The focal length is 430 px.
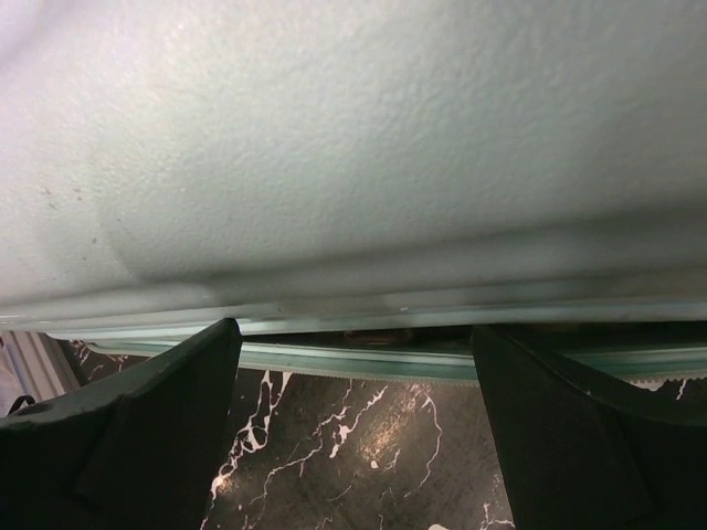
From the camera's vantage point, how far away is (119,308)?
15.4cm

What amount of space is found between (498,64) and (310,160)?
0.110 feet

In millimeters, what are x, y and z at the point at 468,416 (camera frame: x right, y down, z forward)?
(68, 90, 262)

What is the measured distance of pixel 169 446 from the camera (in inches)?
3.71

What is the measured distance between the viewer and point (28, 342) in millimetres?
577

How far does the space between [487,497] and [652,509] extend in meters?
0.215

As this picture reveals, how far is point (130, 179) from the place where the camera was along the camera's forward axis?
0.306 ft

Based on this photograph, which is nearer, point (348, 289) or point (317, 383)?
point (348, 289)

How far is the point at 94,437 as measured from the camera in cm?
6.8

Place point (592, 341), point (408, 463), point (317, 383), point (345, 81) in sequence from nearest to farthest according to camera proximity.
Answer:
point (345, 81)
point (592, 341)
point (408, 463)
point (317, 383)

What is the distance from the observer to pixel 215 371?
4.86 inches

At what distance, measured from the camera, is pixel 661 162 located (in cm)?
6.0

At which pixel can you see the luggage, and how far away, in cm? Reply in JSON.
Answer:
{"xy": [354, 166], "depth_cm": 7.3}

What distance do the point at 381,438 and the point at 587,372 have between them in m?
0.221

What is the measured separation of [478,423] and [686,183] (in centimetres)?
22.4

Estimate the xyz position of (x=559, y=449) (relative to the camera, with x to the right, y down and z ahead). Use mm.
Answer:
(39, 35, 84)

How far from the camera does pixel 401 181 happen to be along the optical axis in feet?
0.238

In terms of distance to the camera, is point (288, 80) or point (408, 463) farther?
point (408, 463)
